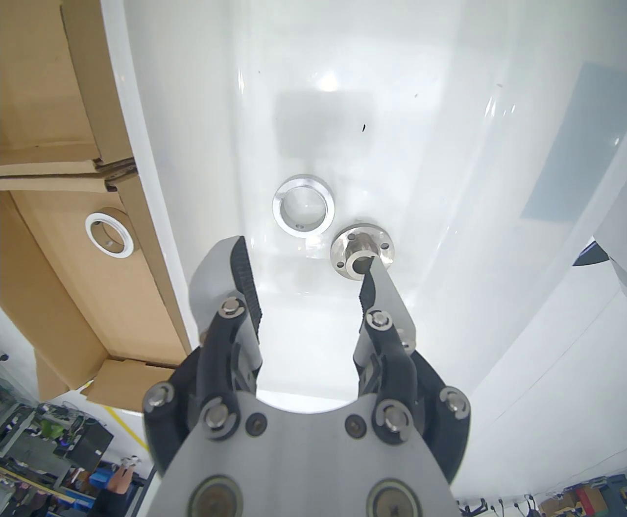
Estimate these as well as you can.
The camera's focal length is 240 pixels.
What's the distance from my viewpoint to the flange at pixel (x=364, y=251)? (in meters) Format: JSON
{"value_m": 0.187}

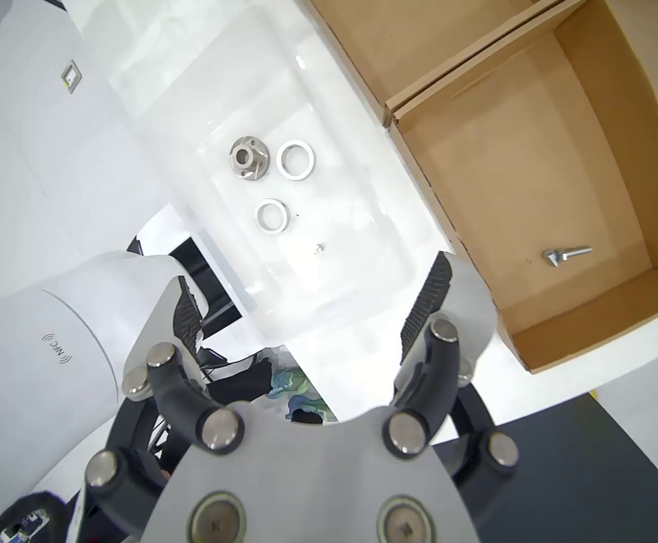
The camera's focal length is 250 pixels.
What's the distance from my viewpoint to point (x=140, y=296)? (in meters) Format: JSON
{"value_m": 0.358}

